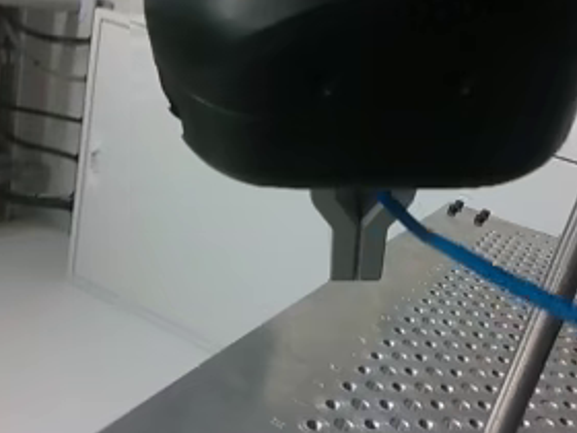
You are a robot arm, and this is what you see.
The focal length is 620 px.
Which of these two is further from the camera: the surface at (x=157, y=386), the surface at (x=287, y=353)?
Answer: The surface at (x=157, y=386) lies farther out.
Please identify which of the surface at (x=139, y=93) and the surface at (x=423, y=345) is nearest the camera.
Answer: That's the surface at (x=423, y=345).
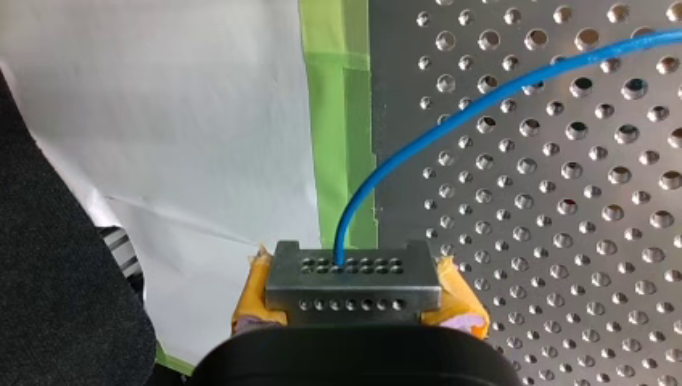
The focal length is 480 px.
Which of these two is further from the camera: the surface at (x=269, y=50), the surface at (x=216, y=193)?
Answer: The surface at (x=216, y=193) lies farther out.
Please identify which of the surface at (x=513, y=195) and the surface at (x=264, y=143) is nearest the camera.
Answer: That's the surface at (x=513, y=195).
